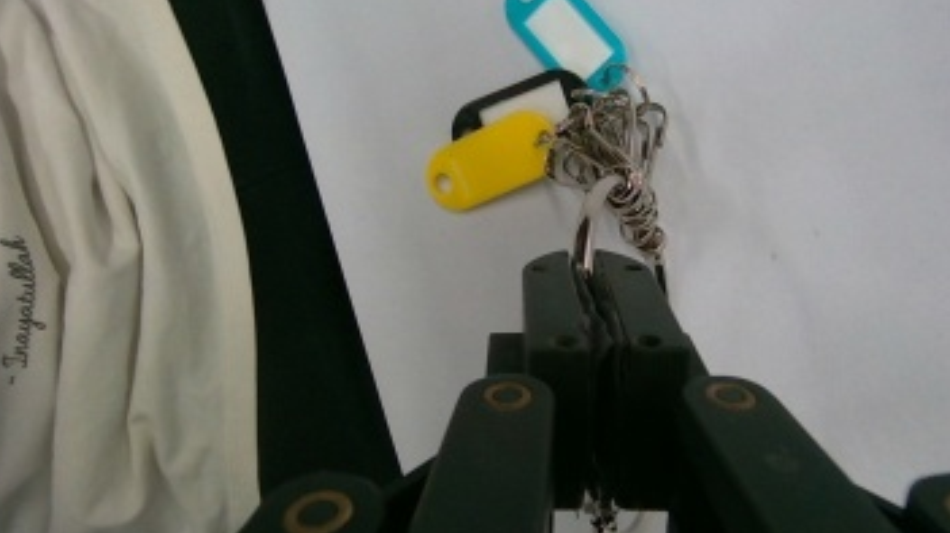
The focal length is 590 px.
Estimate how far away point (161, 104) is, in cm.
30.5
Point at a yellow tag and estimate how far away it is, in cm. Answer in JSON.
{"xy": [491, 160], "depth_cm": 18.9}
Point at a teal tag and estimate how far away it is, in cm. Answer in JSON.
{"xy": [564, 25], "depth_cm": 18.3}
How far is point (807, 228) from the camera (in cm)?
17.2
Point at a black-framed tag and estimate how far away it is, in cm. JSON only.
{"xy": [502, 101], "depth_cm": 19.2}
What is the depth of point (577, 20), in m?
0.182
